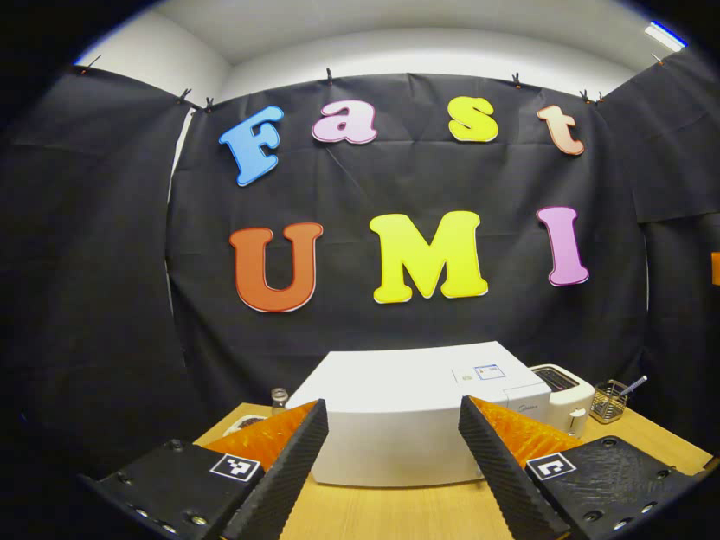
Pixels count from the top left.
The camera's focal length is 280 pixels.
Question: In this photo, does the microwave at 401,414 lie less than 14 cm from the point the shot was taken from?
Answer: Nope.

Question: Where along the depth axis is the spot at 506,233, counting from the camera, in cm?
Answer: The spot at 506,233 sits about 75.0 cm away.

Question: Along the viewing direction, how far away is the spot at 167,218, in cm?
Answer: Close to 78.6 cm.

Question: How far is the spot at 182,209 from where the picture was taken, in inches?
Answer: The depth is 31.5 in.

